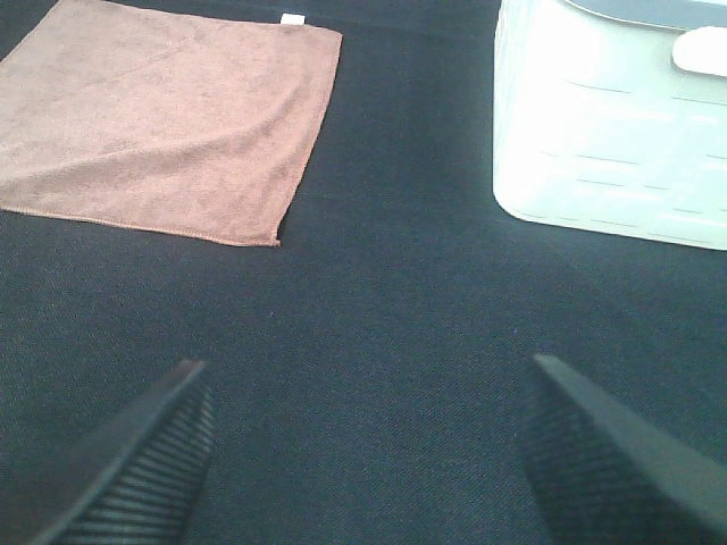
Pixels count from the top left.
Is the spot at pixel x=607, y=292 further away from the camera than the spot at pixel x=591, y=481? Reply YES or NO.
YES.
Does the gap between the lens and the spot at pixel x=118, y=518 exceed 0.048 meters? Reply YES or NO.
YES.
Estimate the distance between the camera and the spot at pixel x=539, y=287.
0.422 meters.
